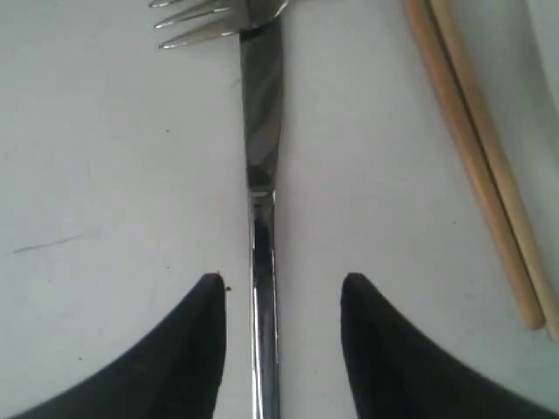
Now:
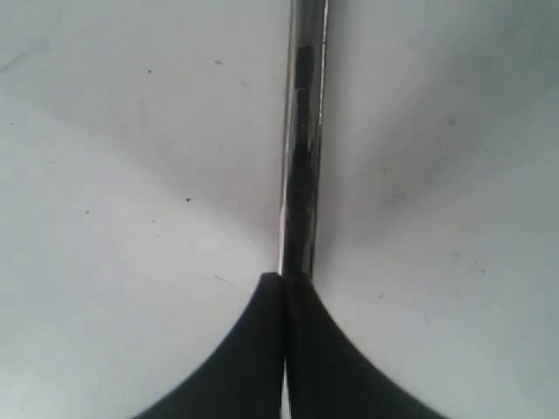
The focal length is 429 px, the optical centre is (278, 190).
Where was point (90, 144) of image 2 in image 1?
[106, 308]
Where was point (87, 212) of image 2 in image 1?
[84, 359]
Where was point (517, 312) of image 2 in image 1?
out of view
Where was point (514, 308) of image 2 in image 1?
out of view
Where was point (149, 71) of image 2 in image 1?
[168, 267]
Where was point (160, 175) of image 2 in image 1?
hidden
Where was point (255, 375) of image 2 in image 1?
on the gripper
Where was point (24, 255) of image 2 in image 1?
[17, 383]
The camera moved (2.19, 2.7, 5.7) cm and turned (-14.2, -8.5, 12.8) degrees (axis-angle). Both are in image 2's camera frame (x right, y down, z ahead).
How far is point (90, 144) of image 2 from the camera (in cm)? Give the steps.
Same point in image 1: (106, 308)
Lens distortion: small
With the camera's turn undone = (106, 308) rotated by (14.2, 8.5, -12.8) degrees = (198, 222)
Disparity in x = 198 - 90 = 108 px
Pixels from centre = 198 - 278 = -80 px
Depth = (focal length * move right - pixels from centre * move ahead) / disparity = (429 * 2.19 - (-80) * 5.7) / 108 = (939.51 - (-456)) / 108 = 1395.51 / 108 = 12.9 cm
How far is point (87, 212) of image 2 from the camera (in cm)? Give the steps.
Same point in image 1: (84, 359)
Lens distortion: small
With the camera's turn undone = (84, 359) rotated by (14.2, 8.5, -12.8) degrees = (192, 268)
Disparity in x = 192 - 87 = 105 px
Pixels from centre = 192 - 278 = -86 px
Depth = (focal length * move right - pixels from centre * move ahead) / disparity = (429 * 2.19 - (-86) * 5.7) / 105 = (939.51 - (-490.2)) / 105 = 1429.71 / 105 = 13.6 cm
